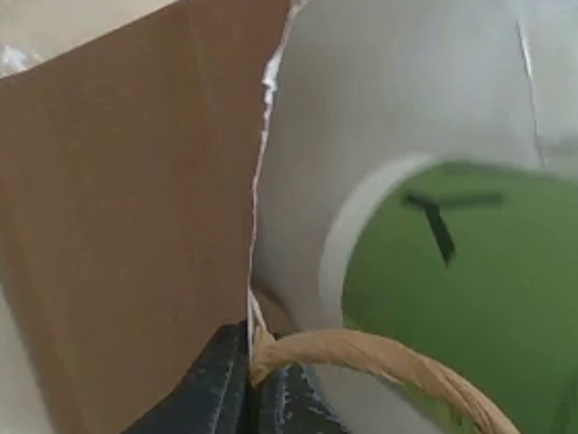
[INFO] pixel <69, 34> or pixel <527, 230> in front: pixel <527, 230>
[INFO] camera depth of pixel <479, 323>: 16.5 cm
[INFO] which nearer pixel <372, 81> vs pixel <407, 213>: pixel <407, 213>
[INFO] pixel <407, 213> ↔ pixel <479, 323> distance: 4.1 cm
